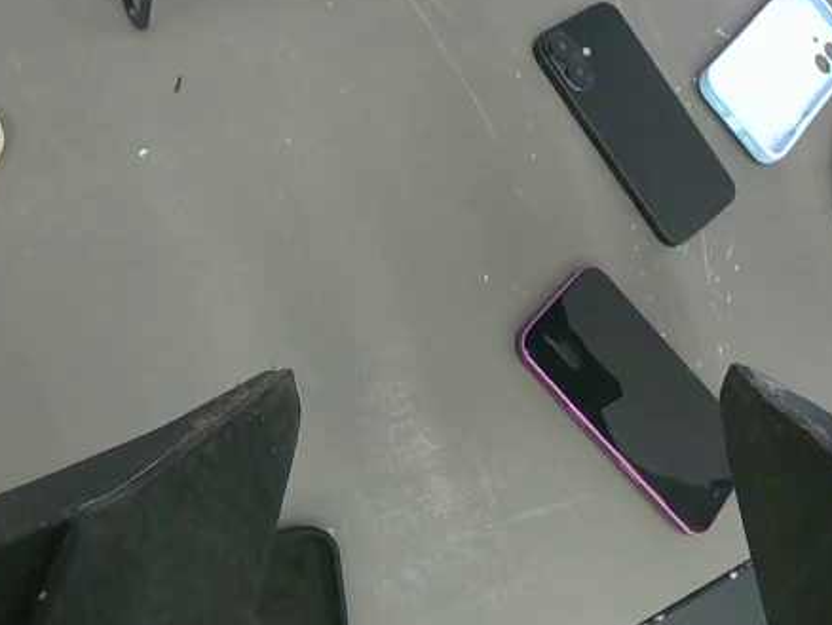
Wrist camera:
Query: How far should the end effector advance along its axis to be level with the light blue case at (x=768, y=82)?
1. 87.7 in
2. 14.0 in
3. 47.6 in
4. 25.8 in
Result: 2
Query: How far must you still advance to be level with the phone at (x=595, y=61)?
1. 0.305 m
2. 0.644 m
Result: 1
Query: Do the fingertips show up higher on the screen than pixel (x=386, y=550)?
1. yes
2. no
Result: 1
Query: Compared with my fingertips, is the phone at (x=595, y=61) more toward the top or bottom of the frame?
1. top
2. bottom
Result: 1
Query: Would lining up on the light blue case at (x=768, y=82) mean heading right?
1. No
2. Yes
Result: 2
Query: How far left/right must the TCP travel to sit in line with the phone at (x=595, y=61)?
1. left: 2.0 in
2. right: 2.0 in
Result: 2
